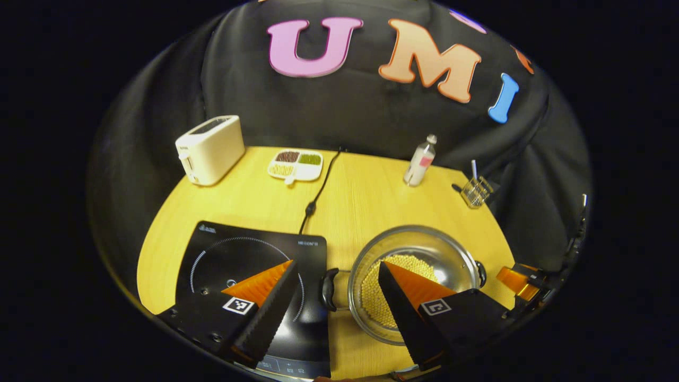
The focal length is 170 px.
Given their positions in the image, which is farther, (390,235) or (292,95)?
(292,95)

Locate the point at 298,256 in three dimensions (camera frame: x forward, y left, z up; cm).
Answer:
(25.3, 6.7, -11.6)

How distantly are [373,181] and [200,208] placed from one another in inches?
19.87

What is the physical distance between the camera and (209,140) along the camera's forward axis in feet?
1.07

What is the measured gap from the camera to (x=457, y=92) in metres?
0.35

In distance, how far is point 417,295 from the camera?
0.09 m

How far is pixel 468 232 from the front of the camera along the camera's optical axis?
1.288 feet

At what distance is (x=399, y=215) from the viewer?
0.42m

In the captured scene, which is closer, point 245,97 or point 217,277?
point 217,277

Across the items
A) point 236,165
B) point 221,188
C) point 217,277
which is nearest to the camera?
point 217,277

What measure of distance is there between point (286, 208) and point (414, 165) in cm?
39.1

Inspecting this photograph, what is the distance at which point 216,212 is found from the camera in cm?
33.6

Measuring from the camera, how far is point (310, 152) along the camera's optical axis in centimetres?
57.6

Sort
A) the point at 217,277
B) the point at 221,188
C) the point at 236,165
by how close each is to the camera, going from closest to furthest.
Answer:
the point at 217,277, the point at 221,188, the point at 236,165

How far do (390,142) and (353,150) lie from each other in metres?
0.14

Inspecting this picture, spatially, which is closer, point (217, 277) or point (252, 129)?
point (217, 277)

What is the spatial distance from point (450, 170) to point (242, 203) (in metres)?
0.84

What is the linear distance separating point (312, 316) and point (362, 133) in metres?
0.57

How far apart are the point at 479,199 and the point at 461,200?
3.08 inches

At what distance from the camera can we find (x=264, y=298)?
8.1cm

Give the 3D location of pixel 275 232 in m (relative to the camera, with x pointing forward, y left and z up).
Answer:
(0.279, 0.115, -0.079)

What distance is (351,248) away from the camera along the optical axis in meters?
0.33

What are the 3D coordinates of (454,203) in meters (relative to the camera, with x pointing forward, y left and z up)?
(0.490, -0.396, -0.039)
